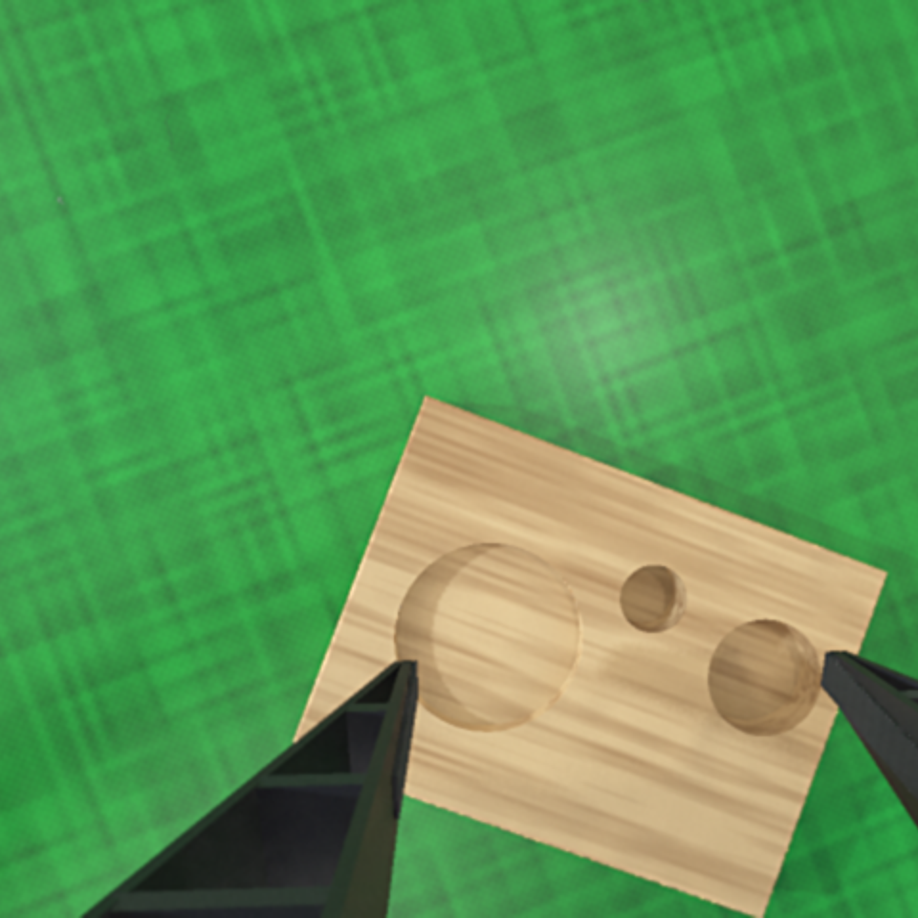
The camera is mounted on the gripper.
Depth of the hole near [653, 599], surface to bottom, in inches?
0.3
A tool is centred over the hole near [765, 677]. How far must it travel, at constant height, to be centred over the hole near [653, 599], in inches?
1.1
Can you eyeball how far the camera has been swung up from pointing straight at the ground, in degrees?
1
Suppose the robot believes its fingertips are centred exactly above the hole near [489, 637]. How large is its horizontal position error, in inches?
0.9
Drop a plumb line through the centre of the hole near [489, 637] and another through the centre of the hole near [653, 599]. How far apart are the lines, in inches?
1.3
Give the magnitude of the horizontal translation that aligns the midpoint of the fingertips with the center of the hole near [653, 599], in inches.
0.6
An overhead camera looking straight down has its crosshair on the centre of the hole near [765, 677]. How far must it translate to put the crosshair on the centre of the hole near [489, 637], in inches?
2.2
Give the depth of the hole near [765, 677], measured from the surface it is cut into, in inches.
0.3
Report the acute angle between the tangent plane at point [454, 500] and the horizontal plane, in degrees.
0
